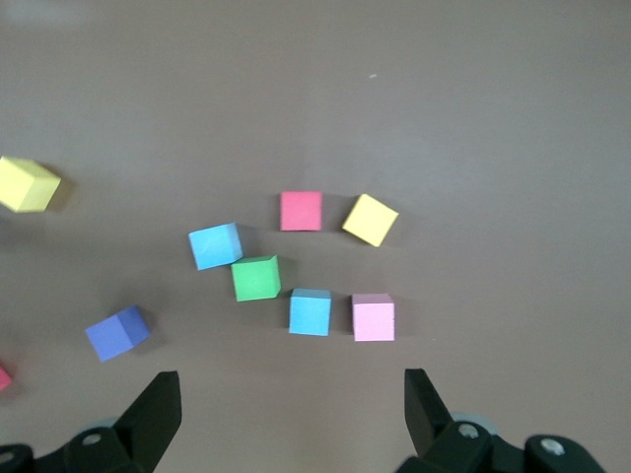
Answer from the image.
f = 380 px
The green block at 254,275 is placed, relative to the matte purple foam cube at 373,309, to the left in this shot.
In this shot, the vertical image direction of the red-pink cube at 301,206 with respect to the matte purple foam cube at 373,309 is up.
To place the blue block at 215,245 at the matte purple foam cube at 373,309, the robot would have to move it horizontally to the right in the image.
